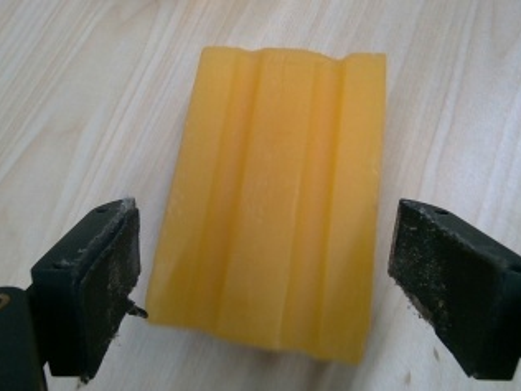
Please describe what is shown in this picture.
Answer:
A grooved yellow-orange block lies on a light wood-grain surface between the two black fingers of a gripper.
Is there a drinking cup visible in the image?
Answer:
No, there is no drinking cup visible in the image.
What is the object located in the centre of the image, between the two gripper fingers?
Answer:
A yellow-orange block with lengthwise grooves
wondering how long the yellow block at pixel x=272, y=198 is
Measure in mm. Tell me briefly.
Answer:
Roughly 105 mm.
Would you mind estimating how wide the yellow block at pixel x=272, y=198 is? Measure in mm. Tell me briefly.
Answer:
Around 69 mm across.
